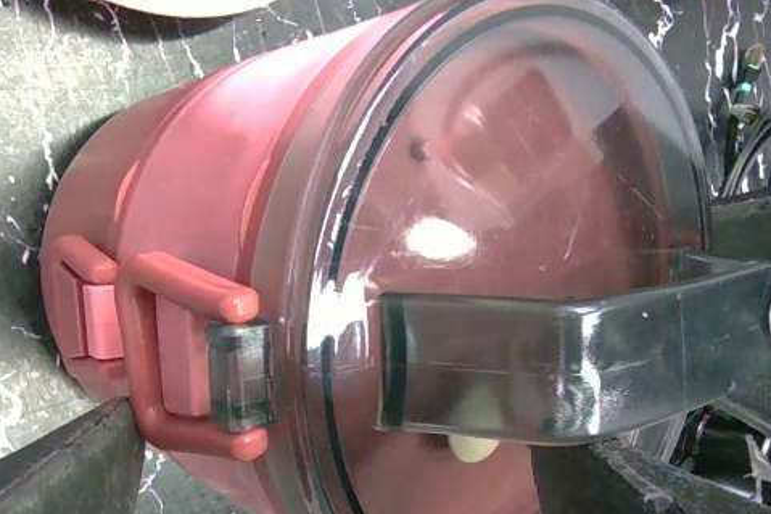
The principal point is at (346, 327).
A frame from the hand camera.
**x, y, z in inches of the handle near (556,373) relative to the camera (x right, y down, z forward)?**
(1.3, 0.3, 4.3)

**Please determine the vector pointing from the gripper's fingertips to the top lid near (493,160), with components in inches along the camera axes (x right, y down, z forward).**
(1.3, -2.1, -0.1)

